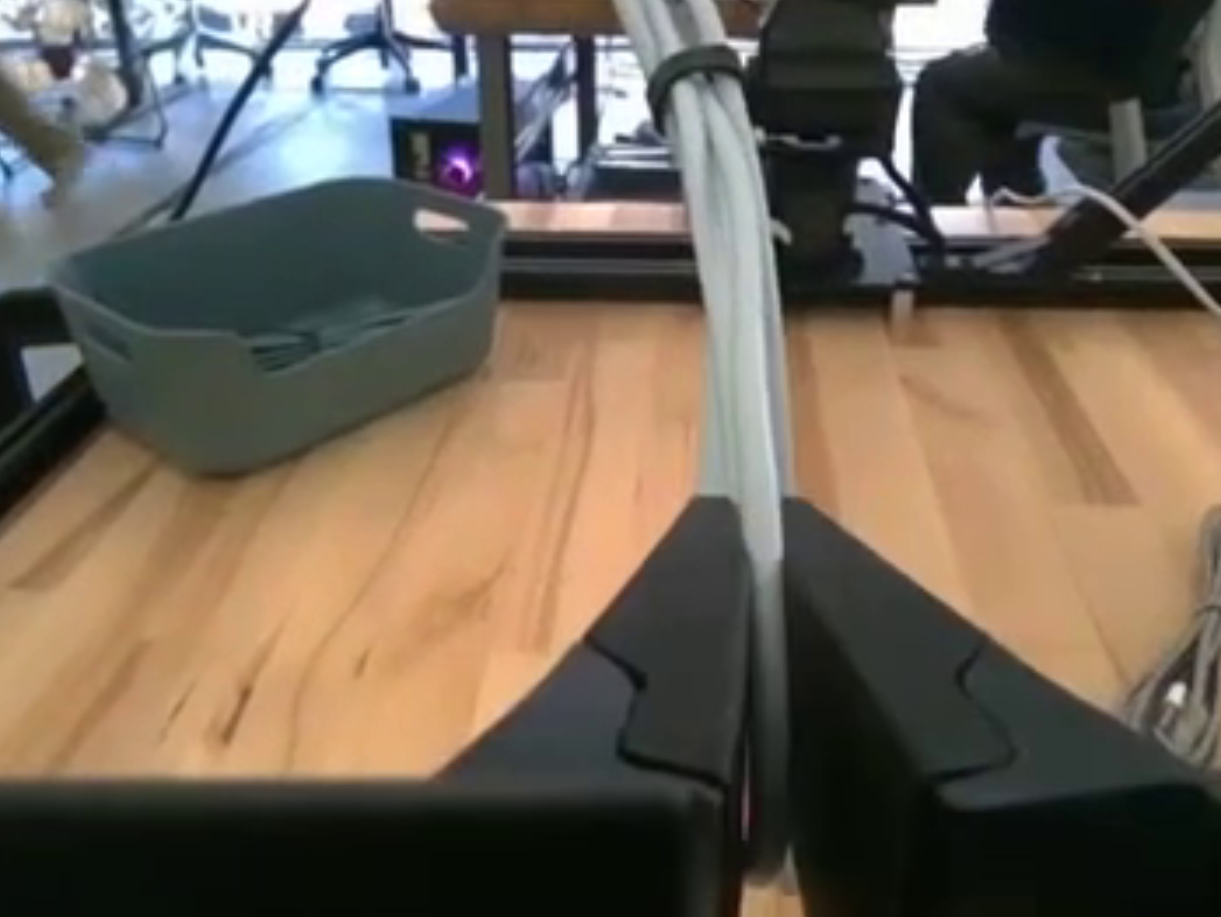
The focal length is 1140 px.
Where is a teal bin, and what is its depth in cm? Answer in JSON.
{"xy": [288, 313], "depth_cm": 64.8}
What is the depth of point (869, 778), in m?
0.069
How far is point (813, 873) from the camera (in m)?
0.084
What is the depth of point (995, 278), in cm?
68.8
